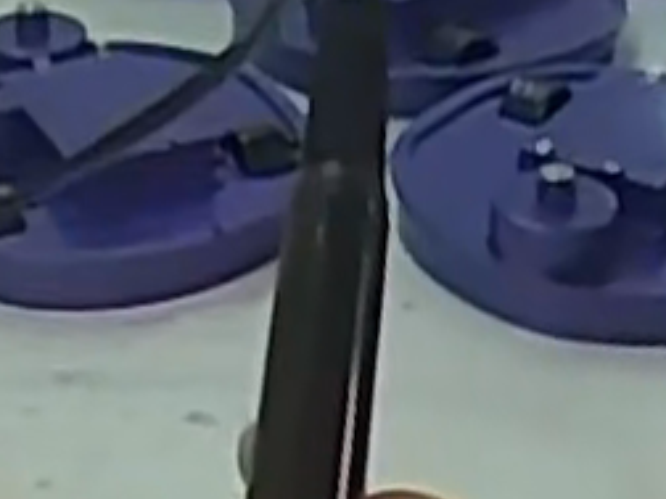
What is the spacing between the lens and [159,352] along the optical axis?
430 mm

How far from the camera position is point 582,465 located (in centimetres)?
40.3

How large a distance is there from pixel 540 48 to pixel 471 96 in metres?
0.037

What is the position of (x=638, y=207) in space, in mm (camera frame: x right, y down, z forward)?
(69, -10, 451)

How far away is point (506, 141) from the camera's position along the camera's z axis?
1.592ft

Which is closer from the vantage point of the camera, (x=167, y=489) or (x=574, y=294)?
(x=167, y=489)

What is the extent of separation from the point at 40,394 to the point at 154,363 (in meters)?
0.026

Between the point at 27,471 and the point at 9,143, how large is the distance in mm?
97

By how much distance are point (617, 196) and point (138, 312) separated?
0.361ft

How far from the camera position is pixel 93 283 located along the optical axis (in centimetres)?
43.9

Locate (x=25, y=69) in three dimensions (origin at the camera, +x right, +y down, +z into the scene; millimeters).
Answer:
(-77, -45, 490)

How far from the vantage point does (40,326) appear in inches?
17.14

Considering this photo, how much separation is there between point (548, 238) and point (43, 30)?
15.0cm

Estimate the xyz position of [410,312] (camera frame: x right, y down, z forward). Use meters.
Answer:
(0.017, 0.014, 0.445)

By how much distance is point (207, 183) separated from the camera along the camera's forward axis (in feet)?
1.511

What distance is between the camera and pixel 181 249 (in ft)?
1.453

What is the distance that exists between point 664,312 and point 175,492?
0.119 meters

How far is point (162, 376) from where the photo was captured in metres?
0.421

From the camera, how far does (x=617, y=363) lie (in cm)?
43.6

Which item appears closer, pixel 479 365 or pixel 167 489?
pixel 167 489
